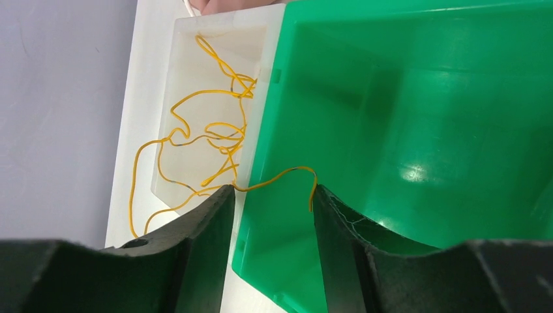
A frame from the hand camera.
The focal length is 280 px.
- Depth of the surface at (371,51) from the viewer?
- 0.144 m
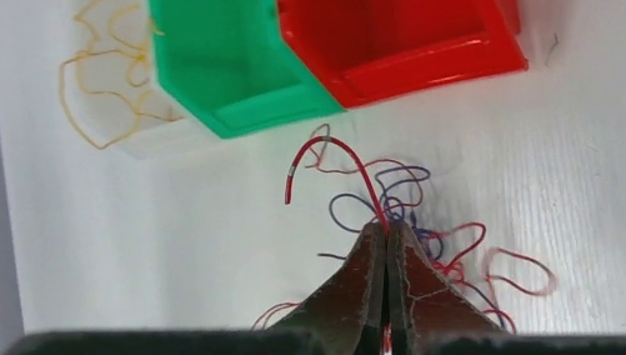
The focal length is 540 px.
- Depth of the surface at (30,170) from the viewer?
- 0.725 m
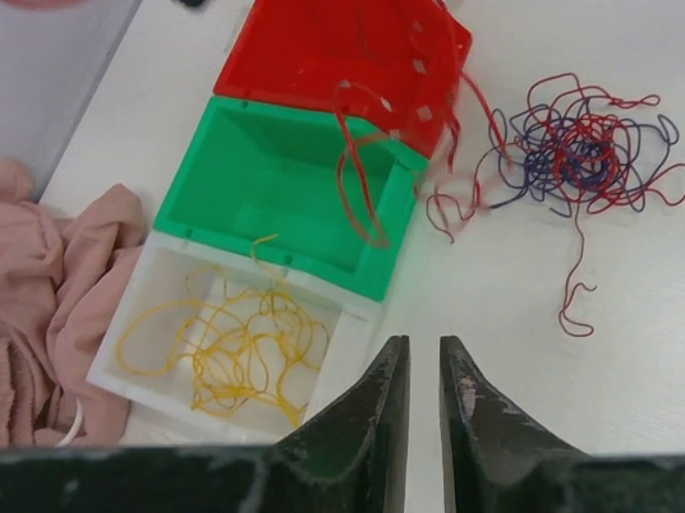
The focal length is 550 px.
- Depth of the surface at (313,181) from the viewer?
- 0.499 m
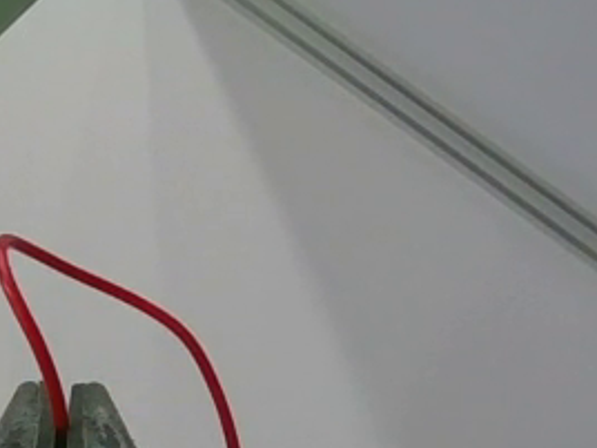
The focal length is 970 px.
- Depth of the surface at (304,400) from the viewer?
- 0.822 m
